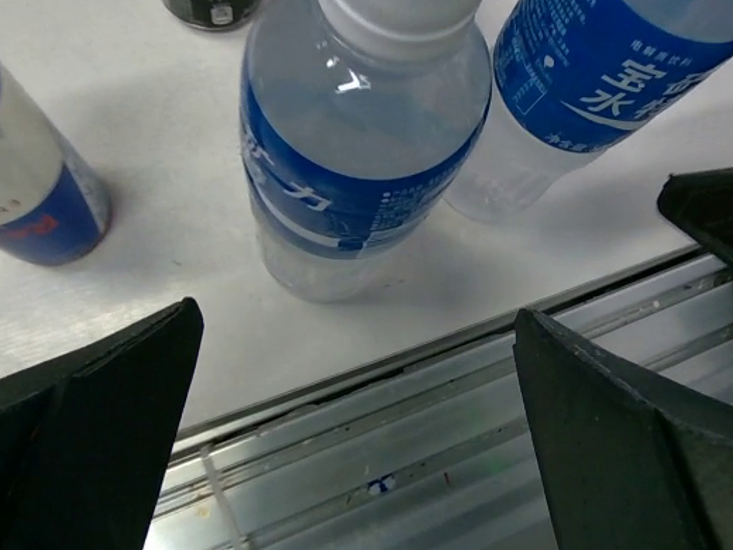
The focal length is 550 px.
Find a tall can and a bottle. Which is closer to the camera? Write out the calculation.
Tall can: pixel (10, 185), depth ≈ 17.7 cm
Bottle: pixel (368, 66), depth ≈ 11.4 cm
Compare the depths: 11.4 < 17.7
Answer: bottle
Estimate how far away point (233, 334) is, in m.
0.264
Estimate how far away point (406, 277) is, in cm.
28.6
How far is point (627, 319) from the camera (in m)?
0.301
